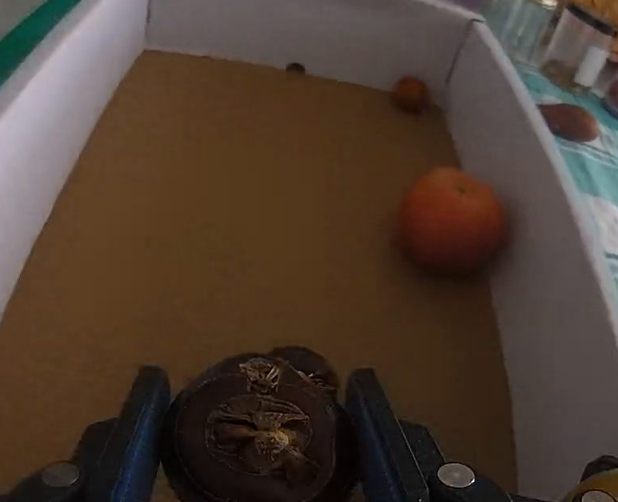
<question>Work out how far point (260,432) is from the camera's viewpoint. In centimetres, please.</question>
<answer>9.8 cm</answer>
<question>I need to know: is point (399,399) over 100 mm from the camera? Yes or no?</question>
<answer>yes</answer>
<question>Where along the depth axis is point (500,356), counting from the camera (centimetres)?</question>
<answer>28.9 cm</answer>
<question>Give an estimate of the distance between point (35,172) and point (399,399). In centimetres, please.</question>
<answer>23.3 cm</answer>
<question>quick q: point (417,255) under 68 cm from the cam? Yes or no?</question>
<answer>yes</answer>
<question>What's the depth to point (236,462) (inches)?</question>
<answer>3.7 in</answer>
